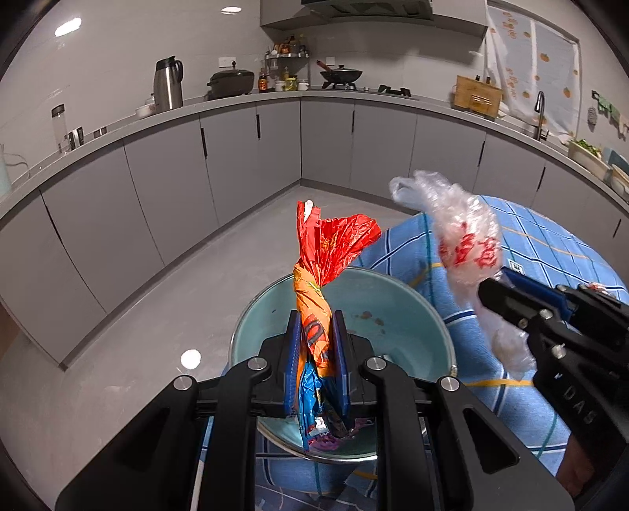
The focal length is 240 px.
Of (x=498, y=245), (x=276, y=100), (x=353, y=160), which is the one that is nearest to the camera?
(x=498, y=245)

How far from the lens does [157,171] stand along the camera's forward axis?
0.819m

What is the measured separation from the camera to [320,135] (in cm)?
154.1

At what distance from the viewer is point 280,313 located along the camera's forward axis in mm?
293

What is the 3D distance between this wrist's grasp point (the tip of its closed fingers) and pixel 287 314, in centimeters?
18.0

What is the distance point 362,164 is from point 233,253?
1.002 metres

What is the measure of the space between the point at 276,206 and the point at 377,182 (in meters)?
0.709

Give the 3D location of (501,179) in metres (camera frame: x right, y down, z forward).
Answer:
(1.095, -0.467, 1.061)

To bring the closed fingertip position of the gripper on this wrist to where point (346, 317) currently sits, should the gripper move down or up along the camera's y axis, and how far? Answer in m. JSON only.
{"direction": "down", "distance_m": 0.050}

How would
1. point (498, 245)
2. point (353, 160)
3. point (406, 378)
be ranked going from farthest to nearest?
point (353, 160), point (498, 245), point (406, 378)

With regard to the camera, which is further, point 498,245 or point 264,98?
point 264,98

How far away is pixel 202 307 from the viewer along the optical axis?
0.969 meters

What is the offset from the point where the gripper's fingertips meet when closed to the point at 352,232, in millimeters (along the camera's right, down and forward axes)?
(25, -52, 30)

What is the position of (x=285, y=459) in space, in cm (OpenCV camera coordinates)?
(-4.5, 30.8, 27.4)

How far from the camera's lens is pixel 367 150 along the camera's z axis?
144.6 cm

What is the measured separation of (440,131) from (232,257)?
1366 millimetres

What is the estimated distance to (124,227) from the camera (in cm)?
76.7

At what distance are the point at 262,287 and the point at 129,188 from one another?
73.9 cm

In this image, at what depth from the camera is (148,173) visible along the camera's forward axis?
784mm

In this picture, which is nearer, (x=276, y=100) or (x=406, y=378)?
(x=406, y=378)

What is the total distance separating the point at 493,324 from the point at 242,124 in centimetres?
136.4

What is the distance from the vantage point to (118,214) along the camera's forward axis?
2.365 feet

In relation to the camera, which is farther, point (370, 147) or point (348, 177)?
point (348, 177)

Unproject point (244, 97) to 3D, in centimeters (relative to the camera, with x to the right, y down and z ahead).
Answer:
(-37.0, -84.5, 103.0)

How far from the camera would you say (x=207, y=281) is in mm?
1091

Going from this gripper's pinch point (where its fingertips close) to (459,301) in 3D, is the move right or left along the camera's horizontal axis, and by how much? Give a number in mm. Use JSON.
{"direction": "right", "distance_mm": 91}

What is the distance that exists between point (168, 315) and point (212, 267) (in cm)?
34.6
